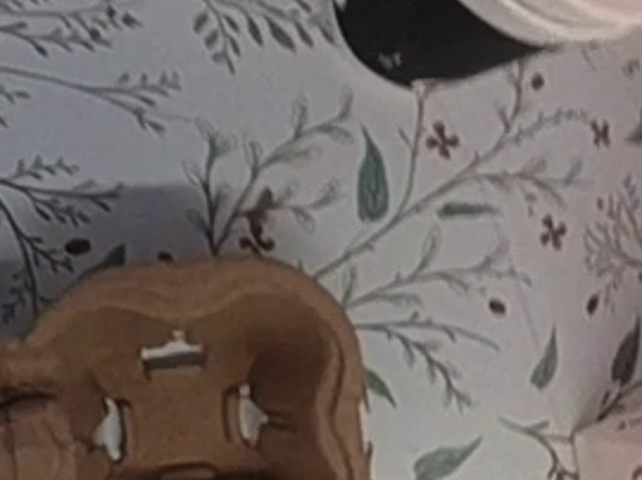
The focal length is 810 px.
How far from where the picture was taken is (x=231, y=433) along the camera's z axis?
0.272 m

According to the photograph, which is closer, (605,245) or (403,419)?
(403,419)

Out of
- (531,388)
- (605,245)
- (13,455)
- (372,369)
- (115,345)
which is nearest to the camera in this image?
(13,455)

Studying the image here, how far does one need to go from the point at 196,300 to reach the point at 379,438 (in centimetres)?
10.2

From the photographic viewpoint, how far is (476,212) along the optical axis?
1.047ft

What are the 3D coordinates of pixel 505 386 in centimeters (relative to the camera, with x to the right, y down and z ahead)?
(7.4, 5.7, 31.6)

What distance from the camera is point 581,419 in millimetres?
328

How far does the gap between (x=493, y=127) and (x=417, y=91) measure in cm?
3.7

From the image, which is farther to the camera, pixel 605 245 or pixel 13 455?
pixel 605 245

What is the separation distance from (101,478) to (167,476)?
2.5 centimetres

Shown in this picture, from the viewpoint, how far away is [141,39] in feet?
0.918

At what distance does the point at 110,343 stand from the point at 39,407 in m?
0.030

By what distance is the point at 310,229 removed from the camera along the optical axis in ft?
0.964

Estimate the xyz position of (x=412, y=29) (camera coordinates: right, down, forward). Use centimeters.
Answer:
(3.1, -6.8, 25.9)

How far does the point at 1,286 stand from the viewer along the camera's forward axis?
25.4 cm

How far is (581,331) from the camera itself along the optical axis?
0.332 meters

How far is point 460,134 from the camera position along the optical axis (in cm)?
32.1

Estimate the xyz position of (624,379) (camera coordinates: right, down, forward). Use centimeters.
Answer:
(13.4, 5.9, 33.8)

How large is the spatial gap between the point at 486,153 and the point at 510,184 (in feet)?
0.053

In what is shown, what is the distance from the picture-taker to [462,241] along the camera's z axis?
0.316m

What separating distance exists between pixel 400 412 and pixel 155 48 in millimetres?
161

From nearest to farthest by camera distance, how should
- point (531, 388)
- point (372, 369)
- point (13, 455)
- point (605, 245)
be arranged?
1. point (13, 455)
2. point (372, 369)
3. point (531, 388)
4. point (605, 245)

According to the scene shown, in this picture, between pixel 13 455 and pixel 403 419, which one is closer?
pixel 13 455
